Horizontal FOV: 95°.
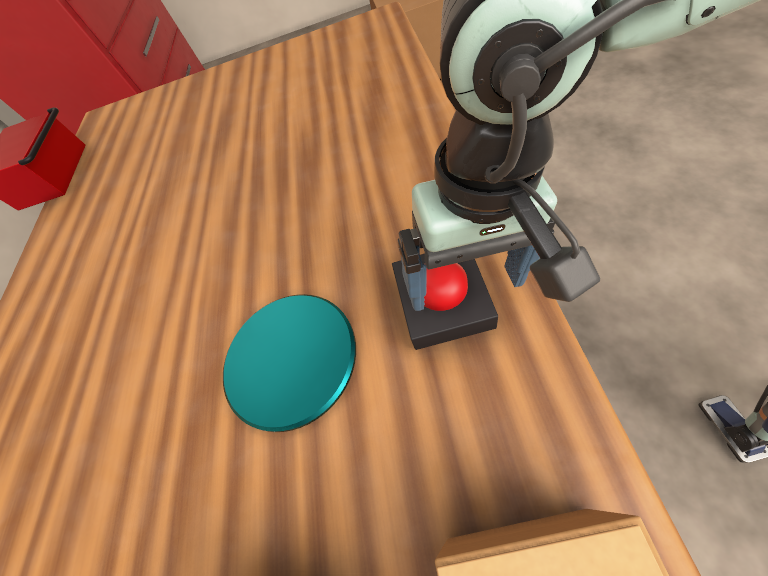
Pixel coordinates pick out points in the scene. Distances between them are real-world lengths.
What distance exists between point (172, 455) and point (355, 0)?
3.288 metres

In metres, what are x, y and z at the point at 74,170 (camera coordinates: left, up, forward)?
(0.715, 0.271, 0.816)

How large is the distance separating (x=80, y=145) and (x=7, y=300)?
0.426 meters

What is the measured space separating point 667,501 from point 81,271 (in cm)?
143.2

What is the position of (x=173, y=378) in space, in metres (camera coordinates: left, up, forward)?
(0.286, -0.123, 0.480)

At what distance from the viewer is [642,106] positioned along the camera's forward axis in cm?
160.1

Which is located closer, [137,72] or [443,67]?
[443,67]

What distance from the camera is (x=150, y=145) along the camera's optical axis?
80.1cm

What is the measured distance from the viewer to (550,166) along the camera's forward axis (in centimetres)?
154.6

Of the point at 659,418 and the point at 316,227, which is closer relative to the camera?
the point at 316,227

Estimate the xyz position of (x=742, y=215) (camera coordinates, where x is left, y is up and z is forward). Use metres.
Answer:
(-1.266, 0.256, 1.248)

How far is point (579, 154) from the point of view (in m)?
1.544

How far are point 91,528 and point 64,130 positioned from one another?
865mm

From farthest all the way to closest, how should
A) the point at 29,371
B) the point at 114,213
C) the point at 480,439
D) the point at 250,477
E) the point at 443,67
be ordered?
the point at 114,213, the point at 29,371, the point at 250,477, the point at 480,439, the point at 443,67

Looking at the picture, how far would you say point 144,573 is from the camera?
36.9cm

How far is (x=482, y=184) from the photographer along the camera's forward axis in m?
0.215

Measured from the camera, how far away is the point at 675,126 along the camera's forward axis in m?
1.505

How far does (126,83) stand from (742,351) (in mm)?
2587

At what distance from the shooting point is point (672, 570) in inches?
11.25

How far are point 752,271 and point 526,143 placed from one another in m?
1.479

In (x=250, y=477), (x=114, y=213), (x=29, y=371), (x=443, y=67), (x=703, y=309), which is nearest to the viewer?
(x=443, y=67)

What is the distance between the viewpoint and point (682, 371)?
41.44 inches

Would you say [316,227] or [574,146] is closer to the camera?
[316,227]
